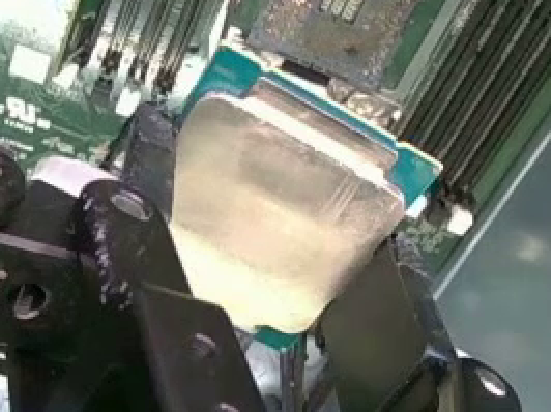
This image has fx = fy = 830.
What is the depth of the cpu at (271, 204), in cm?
15.3
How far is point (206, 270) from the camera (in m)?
0.154
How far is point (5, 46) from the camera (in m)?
0.297
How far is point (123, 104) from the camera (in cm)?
29.1
